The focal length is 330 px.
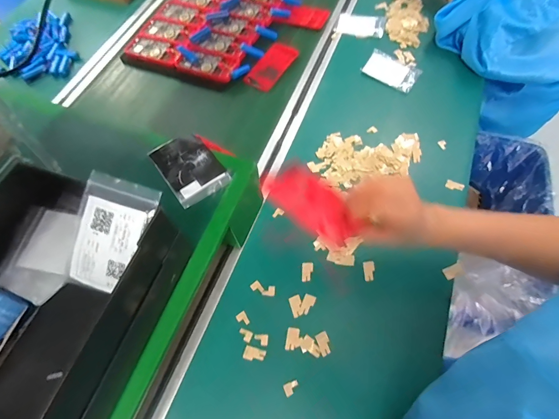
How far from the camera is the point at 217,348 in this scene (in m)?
0.44

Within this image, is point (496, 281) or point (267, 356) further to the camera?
point (496, 281)

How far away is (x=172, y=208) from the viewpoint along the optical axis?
40.3cm

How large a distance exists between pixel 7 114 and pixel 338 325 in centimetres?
43.0

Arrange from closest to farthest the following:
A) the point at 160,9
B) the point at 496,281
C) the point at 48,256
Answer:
the point at 48,256 < the point at 496,281 < the point at 160,9

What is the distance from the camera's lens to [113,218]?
0.964ft

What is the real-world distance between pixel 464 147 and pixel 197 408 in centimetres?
56.7

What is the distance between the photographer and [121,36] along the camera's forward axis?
2.375 ft

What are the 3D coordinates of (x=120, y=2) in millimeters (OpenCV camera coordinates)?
(-374, -489, 771)

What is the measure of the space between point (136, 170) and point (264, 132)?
0.808 ft

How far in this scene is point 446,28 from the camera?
638 millimetres

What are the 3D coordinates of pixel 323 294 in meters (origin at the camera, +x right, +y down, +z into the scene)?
(0.063, 0.120, 0.466)

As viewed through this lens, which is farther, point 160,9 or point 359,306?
point 160,9

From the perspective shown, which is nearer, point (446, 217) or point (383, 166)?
point (446, 217)

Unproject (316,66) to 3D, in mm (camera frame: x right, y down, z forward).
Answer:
(74, -287, 650)

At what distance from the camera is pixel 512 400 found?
241mm

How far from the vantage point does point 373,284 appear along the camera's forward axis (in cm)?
46.8

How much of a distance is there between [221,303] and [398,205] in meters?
0.28

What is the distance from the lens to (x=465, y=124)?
578 millimetres

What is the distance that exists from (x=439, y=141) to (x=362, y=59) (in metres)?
0.23

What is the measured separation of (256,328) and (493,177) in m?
0.66

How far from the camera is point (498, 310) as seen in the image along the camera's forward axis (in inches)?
22.63

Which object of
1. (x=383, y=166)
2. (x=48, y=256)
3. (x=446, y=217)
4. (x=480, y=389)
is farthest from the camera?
(x=383, y=166)
